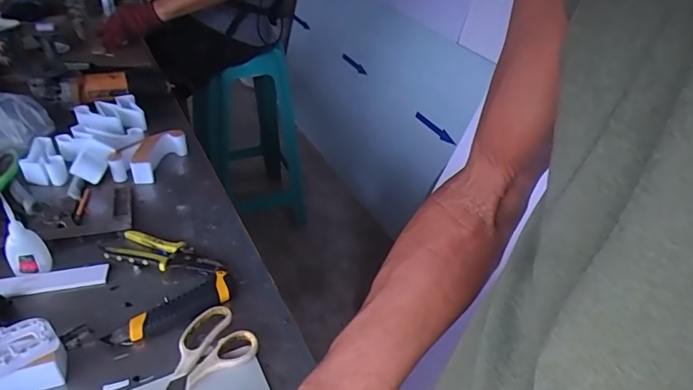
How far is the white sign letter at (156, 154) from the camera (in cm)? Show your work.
Edges: (132, 177), (184, 133)
Real size across the view ≈ 12.1 cm
Size in pixels = √((184 − 132)² + (177 − 133)²) = 68 px
Focal length ≈ 470 px
Distance = focal length × real size ÷ size in pixels = 470 × 12.1 ÷ 68 = 83.6 cm
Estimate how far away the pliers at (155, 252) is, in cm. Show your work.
Edges: (105, 245), (219, 271)
Real size across the view ≈ 16.3 cm
Size in pixels = √((219 − 105)² + (271 − 245)²) = 117 px
Distance = focal length × real size ÷ size in pixels = 470 × 16.3 ÷ 117 = 65.5 cm
